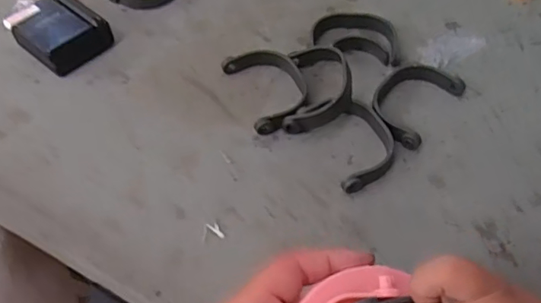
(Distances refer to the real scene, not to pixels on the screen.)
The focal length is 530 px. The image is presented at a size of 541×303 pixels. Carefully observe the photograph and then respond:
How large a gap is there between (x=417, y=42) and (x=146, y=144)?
0.236 m

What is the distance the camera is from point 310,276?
0.252m

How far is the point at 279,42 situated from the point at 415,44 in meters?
0.115

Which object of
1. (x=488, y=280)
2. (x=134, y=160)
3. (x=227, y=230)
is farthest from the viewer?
(x=134, y=160)

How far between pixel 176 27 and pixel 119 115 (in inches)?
4.04

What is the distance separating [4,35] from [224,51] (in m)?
0.183

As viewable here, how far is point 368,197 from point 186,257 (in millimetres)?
124

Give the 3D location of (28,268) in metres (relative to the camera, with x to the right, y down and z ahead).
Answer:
(-0.176, 0.086, 0.403)

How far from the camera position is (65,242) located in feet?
1.122

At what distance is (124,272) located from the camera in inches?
12.80

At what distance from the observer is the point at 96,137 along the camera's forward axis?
39.4cm

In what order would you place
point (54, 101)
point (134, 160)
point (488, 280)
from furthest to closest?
point (54, 101) > point (134, 160) > point (488, 280)

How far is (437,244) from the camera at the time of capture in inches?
12.90

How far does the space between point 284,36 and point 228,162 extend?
13.8cm

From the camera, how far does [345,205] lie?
348 mm

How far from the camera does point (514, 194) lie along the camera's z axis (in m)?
0.347

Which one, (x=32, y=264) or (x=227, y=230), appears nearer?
(x=227, y=230)

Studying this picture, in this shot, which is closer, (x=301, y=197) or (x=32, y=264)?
(x=301, y=197)

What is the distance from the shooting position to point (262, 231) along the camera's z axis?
1.113ft

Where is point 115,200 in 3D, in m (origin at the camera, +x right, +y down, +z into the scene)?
(-0.102, 0.033, 0.359)

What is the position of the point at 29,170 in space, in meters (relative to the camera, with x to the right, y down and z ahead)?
(-0.163, 0.013, 0.376)

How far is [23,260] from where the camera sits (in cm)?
40.4
